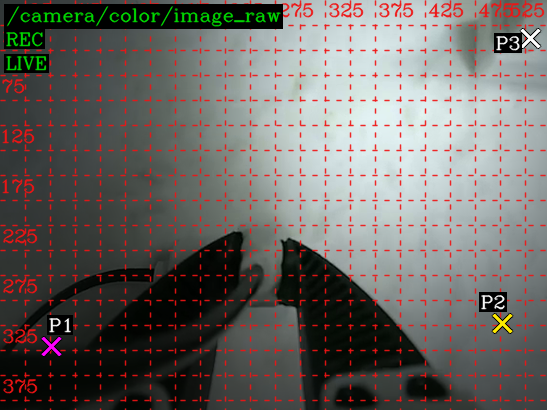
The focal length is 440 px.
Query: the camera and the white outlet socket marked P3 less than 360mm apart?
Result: Yes.
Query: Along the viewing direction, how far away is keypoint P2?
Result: I'd say 167mm.
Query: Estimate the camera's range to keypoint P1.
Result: That's 180mm.
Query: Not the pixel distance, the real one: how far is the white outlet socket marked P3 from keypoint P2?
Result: Approximately 106mm.
